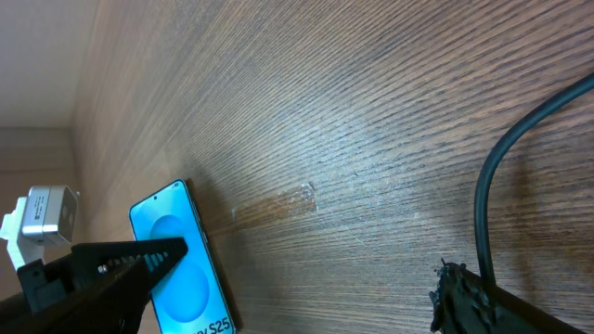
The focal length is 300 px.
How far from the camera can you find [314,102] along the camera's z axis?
0.531 feet

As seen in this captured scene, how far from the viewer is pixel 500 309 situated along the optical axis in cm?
6.7

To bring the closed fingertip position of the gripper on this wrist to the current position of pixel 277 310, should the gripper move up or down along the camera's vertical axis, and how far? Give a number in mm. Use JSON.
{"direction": "down", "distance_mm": 62}

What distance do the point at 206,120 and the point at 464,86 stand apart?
0.626 ft

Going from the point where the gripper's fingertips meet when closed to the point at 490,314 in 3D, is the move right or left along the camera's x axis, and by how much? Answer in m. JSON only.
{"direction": "right", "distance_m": 0.047}

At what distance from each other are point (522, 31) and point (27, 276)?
0.947 ft

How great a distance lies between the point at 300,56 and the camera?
0.166 metres

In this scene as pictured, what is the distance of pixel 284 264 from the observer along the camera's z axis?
0.625ft

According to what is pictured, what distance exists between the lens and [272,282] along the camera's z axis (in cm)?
20.2

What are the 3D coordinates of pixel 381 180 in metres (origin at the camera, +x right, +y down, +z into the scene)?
(0.040, 0.007, 0.137)

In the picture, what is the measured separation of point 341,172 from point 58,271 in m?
0.207

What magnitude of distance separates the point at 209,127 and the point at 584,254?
0.740ft

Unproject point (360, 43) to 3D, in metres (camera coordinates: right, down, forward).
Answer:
(0.031, -0.057, 0.139)

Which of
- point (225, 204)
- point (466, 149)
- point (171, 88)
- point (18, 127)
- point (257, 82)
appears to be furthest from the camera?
point (18, 127)

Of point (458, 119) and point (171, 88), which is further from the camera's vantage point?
point (171, 88)

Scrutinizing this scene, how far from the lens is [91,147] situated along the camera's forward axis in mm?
570

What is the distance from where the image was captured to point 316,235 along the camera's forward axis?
0.553 feet

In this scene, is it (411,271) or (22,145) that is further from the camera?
(22,145)

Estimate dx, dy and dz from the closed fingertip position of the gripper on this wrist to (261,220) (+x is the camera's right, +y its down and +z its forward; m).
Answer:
(-0.022, 0.002, 0.109)

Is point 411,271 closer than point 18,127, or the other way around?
point 411,271

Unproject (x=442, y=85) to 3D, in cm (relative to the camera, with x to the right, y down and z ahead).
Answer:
(5.7, -3.1, 11.5)

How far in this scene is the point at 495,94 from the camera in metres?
0.103

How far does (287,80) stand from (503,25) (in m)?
0.106

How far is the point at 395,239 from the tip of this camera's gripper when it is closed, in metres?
0.061

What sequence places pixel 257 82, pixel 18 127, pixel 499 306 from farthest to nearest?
pixel 18 127 > pixel 257 82 > pixel 499 306

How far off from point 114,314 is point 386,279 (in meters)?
0.110

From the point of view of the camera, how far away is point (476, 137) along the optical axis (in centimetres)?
10.8
